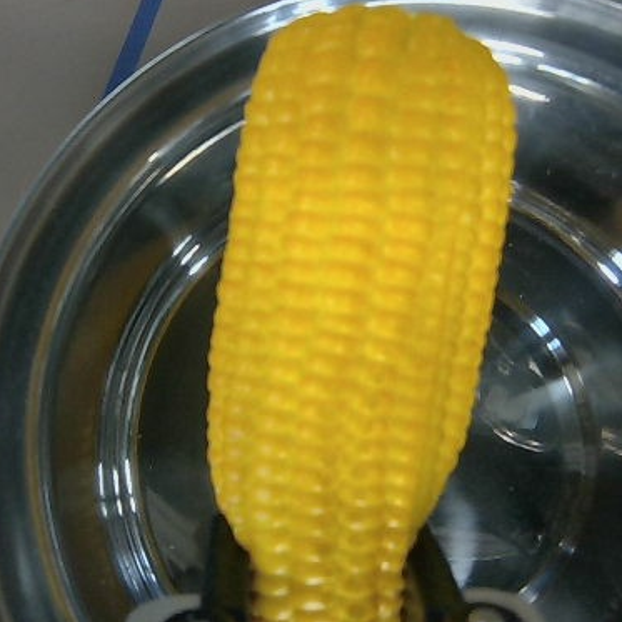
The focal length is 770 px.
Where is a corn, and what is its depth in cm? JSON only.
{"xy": [372, 182], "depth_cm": 12.9}
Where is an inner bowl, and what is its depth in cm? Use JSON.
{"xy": [616, 489], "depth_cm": 26.5}
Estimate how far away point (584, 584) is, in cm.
26.4
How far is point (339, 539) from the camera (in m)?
0.132
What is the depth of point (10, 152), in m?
0.356
